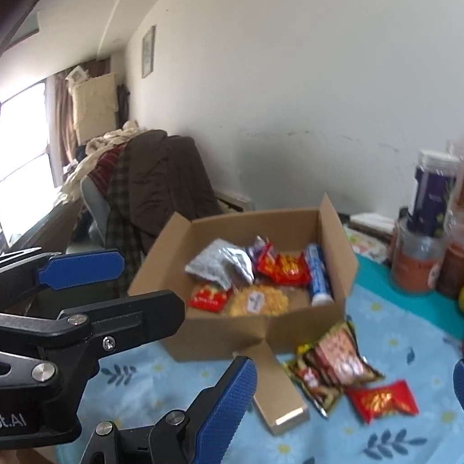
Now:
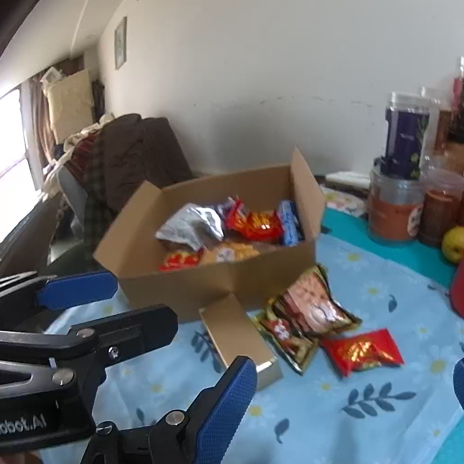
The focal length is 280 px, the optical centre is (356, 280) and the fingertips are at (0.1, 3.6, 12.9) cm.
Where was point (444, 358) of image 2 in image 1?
[455, 410]
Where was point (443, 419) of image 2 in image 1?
[449, 463]
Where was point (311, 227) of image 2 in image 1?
[342, 285]
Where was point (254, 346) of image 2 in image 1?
[284, 392]
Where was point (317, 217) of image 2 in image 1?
[350, 280]
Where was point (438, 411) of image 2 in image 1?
[445, 456]
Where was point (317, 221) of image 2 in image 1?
[349, 283]
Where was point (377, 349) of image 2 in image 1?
[396, 400]
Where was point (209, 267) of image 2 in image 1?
[245, 317]
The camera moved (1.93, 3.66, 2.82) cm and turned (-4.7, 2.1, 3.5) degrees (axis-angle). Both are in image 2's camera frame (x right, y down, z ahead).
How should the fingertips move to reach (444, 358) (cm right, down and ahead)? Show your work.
Match in image 1: (455, 410)
Lens distortion: too large to triangulate
Estimated depth ≈ 26.4 cm
Right of the camera ≈ 8.9 cm
Down from the camera ≈ 7.8 cm
Offset = (right, down, depth) − fingertips = (8.9, 7.8, 26.4) − (0.1, 3.6, 12.9) = (8.8, 4.2, 13.5) cm
Would the fingertips close on that exact spot? no
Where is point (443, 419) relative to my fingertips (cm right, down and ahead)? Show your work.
Match in image 1: (449, 463)
Lens distortion: too large to triangulate
Estimated depth ≈ 21.5 cm
Right of the camera ≈ 7.6 cm
Down from the camera ≈ 12.2 cm
Offset = (right, down, depth) − fingertips = (7.6, 12.2, 21.5) − (0.1, 3.6, 12.9) = (7.5, 8.6, 8.6) cm
Would the fingertips close on that exact spot? no
